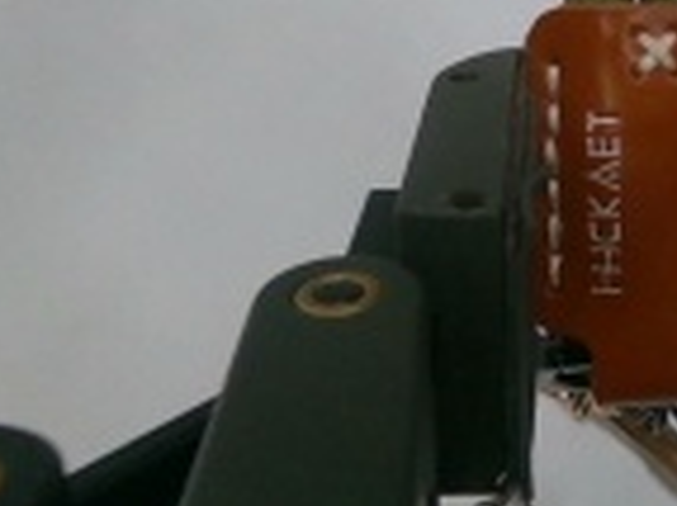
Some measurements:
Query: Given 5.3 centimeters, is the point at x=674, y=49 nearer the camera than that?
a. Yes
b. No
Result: b.
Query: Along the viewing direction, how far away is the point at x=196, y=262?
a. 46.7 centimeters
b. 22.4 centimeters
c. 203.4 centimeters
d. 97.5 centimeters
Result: b.
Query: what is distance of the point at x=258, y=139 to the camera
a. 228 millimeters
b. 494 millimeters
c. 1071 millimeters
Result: a.
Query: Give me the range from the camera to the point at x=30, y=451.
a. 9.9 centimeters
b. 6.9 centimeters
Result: b.
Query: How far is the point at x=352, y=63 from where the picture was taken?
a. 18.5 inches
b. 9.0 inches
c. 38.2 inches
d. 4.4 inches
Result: b.
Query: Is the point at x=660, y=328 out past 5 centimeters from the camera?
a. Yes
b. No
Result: a.
